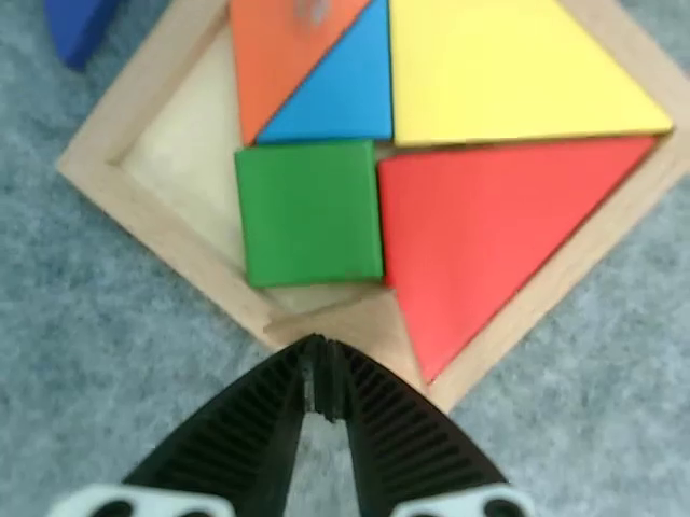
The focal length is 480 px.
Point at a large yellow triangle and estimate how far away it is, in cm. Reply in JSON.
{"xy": [508, 64], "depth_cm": 11.7}
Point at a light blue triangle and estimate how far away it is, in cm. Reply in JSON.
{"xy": [340, 98], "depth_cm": 11.9}
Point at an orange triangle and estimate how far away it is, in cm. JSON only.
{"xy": [286, 55], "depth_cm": 11.8}
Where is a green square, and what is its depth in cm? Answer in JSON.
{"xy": [311, 210], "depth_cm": 12.4}
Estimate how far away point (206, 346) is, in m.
0.14
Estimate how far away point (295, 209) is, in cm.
12.4
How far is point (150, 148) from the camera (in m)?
0.13
